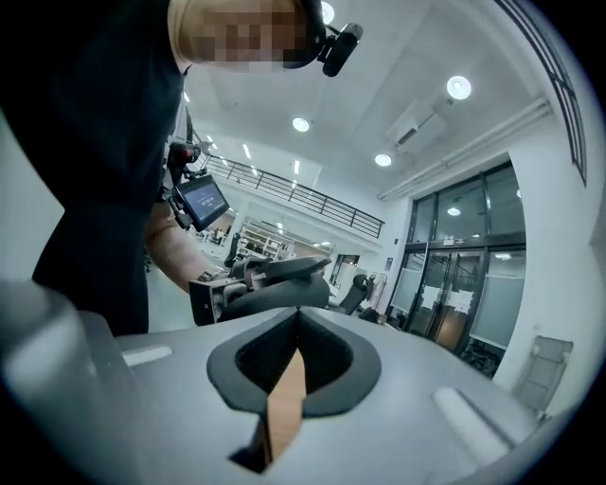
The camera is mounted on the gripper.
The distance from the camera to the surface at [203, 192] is 0.25 m.
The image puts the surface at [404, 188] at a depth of 3.79 m.
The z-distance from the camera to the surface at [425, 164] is 2.94 m.
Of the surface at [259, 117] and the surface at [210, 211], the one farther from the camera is the surface at [259, 117].
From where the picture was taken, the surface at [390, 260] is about 3.90 m away.
